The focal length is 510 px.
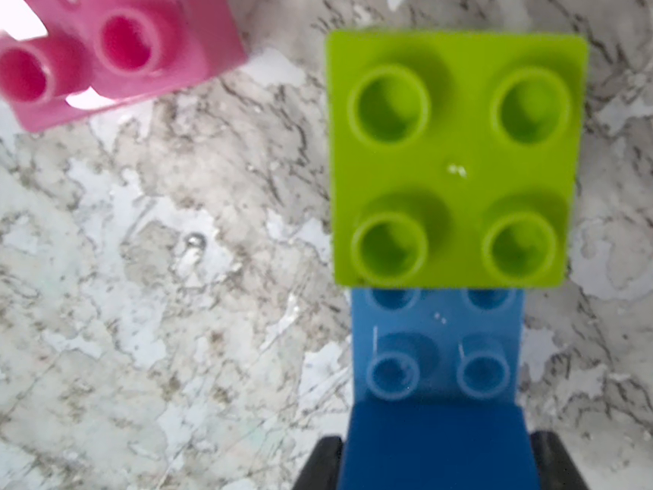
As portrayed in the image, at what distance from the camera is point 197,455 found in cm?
13.7

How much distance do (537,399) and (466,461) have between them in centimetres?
5.3

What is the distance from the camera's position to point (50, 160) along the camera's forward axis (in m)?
0.11

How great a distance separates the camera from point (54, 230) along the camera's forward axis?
11.8 cm

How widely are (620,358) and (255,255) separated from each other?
0.280 ft

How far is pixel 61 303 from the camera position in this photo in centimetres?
12.4

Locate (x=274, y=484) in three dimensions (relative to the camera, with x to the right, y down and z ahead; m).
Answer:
(-0.011, 0.054, 0.138)

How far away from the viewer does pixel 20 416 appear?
138 mm

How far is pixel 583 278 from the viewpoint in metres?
0.10

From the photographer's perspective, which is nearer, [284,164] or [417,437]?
[417,437]

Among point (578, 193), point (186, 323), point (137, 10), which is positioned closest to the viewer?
point (137, 10)

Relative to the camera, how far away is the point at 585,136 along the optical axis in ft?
0.31

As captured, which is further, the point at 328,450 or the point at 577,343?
the point at 577,343

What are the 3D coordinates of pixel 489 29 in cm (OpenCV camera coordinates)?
(3.1, -3.8, 8.8)

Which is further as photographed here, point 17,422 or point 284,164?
point 17,422

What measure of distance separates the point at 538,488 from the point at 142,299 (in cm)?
8.7

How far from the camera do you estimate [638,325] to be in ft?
0.35

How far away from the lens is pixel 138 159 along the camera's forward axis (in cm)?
10.9

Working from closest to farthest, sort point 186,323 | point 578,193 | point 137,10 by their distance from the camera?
point 137,10
point 578,193
point 186,323

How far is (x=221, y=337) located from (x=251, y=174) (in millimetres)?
37

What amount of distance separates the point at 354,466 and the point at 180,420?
6.7 cm

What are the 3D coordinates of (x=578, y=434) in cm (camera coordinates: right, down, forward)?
(6.2, 4.3, 12.1)
